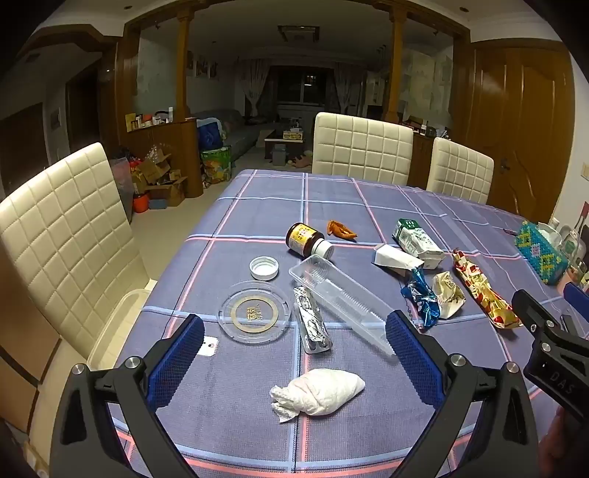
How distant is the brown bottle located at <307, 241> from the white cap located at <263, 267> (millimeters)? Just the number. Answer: 74
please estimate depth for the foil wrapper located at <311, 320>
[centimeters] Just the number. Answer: 22.8
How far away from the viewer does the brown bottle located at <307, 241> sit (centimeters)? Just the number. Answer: 32.9
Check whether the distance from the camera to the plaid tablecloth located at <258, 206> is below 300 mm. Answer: No
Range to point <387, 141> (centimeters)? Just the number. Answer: 75.0
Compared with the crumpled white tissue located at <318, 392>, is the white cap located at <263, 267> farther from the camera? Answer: Yes
